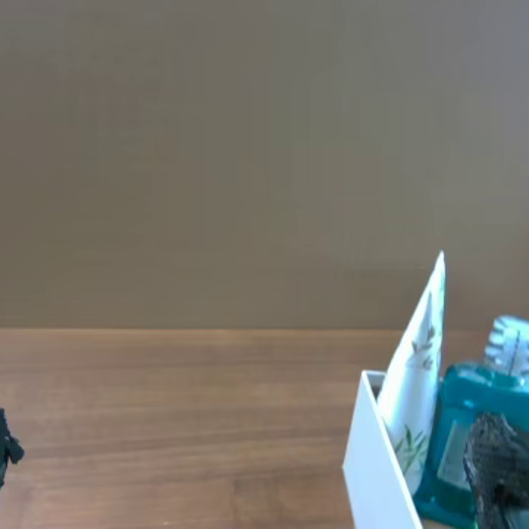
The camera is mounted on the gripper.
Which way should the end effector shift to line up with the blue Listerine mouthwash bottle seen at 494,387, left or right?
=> right
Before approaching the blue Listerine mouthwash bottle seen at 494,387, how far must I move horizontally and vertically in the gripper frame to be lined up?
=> right by 7.2 inches / down by 6.0 inches
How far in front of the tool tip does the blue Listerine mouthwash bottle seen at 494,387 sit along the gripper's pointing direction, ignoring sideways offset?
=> approximately 7.7 inches
